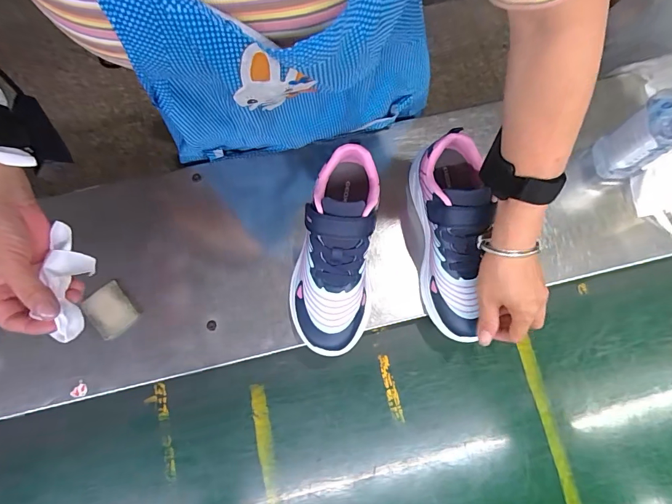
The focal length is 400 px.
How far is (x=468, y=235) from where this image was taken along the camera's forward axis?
0.428 meters

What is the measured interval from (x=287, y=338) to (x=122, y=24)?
350 millimetres

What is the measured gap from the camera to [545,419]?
48.5cm

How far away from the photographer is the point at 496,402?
19.47 inches

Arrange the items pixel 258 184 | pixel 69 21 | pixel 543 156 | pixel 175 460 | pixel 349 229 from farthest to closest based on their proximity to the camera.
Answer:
pixel 258 184
pixel 175 460
pixel 349 229
pixel 543 156
pixel 69 21

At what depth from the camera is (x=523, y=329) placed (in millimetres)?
405

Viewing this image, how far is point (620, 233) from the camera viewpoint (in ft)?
1.660

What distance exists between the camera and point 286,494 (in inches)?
18.46

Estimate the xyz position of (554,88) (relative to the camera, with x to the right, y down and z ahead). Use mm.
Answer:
(166, -124, 301)

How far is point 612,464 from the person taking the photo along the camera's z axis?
18.86 inches

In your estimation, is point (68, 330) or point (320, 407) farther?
point (320, 407)

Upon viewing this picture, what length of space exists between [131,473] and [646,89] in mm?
850

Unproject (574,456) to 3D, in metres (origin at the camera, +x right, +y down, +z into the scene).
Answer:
(0.288, 0.248, 0.481)

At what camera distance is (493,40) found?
4.516 feet

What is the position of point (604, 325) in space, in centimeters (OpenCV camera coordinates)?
(34.6, 9.5, 51.3)

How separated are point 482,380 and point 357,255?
23.9 cm

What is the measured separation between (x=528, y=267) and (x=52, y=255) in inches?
17.04

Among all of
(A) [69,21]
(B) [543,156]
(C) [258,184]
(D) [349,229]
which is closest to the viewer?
(A) [69,21]

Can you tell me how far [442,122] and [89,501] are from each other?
644 mm

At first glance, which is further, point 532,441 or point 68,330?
point 532,441

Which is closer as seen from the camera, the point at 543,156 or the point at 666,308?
the point at 543,156

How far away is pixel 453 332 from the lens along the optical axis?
45.5 centimetres

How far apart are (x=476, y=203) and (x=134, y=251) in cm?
43.1
